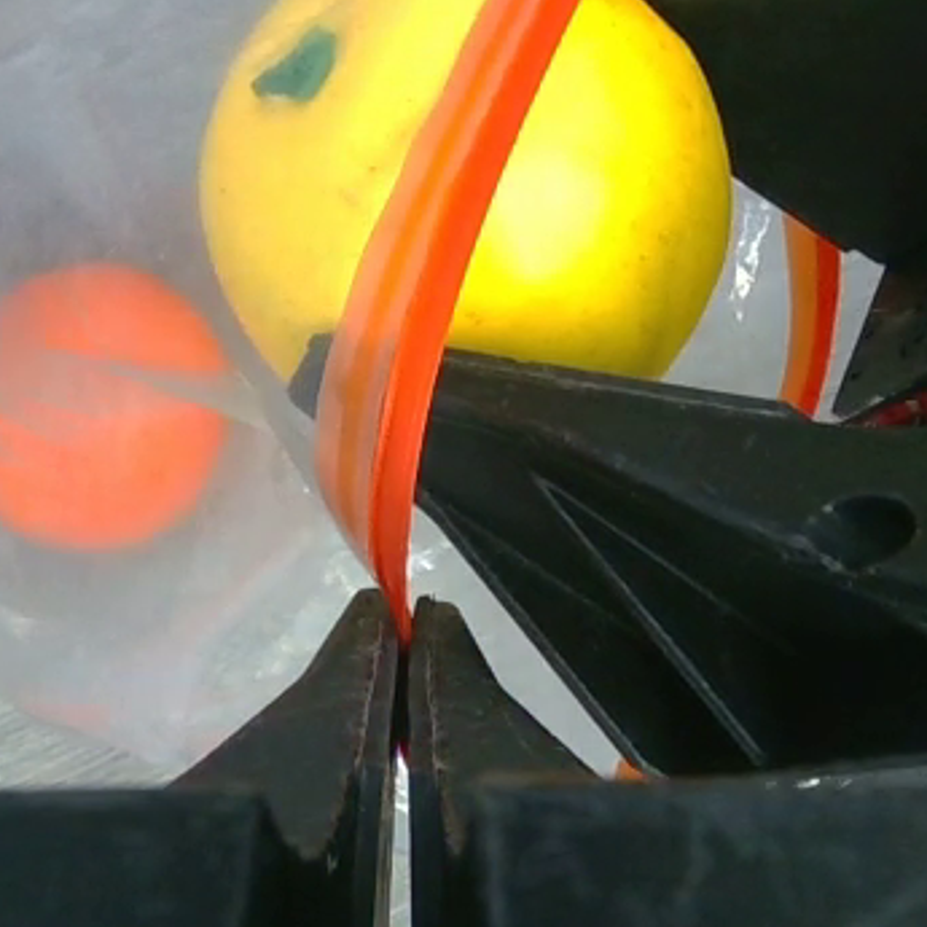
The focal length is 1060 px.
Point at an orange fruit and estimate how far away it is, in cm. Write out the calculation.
Position in the image: (84, 455)
Opposite edges: (87, 264), (87, 549)
Size in the image = 549 - 264 = 285 px
True size ≈ 9.6 cm
Distance from the camera = focal length * true size / size in the image = 1060 * 9.6 / 285 = 35.7 cm
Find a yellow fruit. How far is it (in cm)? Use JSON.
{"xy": [592, 272], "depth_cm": 14.4}
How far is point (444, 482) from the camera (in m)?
0.144
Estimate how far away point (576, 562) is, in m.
0.140
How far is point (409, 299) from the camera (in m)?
0.120
